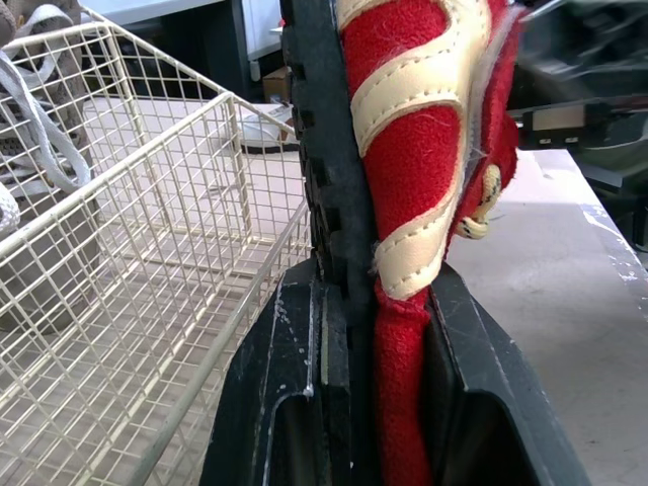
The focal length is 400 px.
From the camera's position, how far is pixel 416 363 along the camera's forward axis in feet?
0.207

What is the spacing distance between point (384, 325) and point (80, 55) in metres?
0.249

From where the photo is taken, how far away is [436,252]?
6.5cm

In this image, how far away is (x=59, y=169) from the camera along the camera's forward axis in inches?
7.47

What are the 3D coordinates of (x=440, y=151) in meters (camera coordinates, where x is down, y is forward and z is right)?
(-0.014, 0.064, 0.018)

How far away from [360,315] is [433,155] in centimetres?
3.0

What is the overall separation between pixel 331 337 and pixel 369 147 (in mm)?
33

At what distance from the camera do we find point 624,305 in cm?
27.6

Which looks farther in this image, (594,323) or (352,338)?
(594,323)

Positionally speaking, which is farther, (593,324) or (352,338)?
(593,324)

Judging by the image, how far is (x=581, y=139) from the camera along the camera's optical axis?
5.57 inches

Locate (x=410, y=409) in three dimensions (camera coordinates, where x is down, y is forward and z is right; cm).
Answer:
(2.6, 6.2, 1.3)

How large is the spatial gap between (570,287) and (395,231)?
0.941 ft

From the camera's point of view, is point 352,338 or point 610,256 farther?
point 610,256

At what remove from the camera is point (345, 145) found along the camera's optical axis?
74mm

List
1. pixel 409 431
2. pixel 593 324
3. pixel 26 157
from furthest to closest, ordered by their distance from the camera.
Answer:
1. pixel 593 324
2. pixel 26 157
3. pixel 409 431

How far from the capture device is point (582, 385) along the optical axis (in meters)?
0.229

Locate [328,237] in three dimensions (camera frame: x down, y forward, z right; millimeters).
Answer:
(-1, 73, 0)

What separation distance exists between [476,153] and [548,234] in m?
0.321

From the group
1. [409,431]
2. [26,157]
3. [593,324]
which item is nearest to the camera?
[409,431]

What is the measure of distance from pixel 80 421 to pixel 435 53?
0.837 ft

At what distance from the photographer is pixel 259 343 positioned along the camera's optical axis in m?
0.062

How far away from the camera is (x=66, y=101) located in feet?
0.691
